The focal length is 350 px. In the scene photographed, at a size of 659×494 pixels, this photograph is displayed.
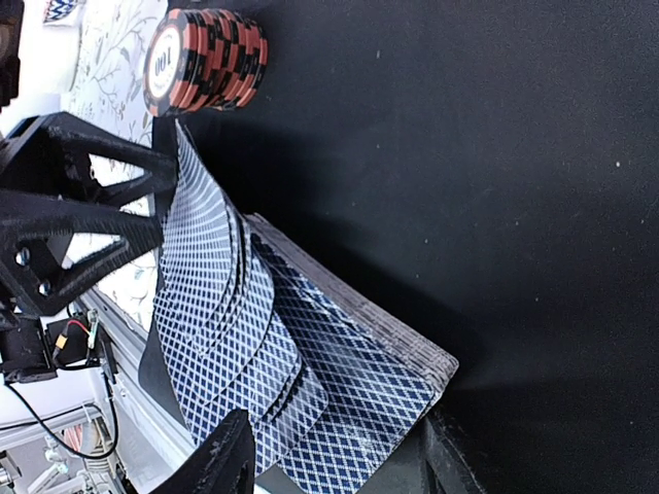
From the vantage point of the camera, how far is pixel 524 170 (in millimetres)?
69

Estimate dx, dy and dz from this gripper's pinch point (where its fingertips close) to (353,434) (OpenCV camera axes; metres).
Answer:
(0.005, 0.001, -0.005)

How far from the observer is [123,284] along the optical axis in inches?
10.33

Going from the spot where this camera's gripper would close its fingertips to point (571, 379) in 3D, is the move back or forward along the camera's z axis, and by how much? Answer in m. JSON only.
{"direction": "back", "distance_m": 0.026}

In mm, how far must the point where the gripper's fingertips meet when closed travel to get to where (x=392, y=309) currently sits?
38

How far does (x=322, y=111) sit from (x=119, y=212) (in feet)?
0.290

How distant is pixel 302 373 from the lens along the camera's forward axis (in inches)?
3.61

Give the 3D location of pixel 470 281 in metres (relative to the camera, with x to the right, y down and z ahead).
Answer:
(0.034, 0.009, 0.082)

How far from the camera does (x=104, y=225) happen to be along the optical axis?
0.117 m

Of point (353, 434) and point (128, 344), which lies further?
point (128, 344)

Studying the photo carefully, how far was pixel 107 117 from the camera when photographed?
9.62 inches

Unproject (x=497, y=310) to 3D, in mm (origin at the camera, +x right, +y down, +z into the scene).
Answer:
(41, 16, 78)

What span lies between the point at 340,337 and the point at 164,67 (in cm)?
10.5

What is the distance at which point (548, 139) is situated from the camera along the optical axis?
6.5 centimetres

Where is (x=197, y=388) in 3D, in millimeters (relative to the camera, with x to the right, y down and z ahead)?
(-47, 50, 109)

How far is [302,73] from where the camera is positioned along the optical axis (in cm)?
10.5

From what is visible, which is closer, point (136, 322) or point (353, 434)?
point (353, 434)

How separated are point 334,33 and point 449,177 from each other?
0.058 metres

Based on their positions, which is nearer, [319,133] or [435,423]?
[435,423]

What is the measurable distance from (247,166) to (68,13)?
45.3 cm

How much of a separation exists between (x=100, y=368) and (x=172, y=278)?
1.530ft

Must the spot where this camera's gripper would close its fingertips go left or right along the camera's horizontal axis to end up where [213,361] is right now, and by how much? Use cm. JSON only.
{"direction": "left", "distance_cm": 4.0}

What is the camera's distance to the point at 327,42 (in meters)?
0.097

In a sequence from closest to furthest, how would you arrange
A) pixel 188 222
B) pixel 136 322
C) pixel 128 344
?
pixel 188 222 → pixel 136 322 → pixel 128 344

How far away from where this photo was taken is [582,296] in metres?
0.064

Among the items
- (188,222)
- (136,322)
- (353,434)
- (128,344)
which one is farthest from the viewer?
(128,344)

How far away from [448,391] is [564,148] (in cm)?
7.0
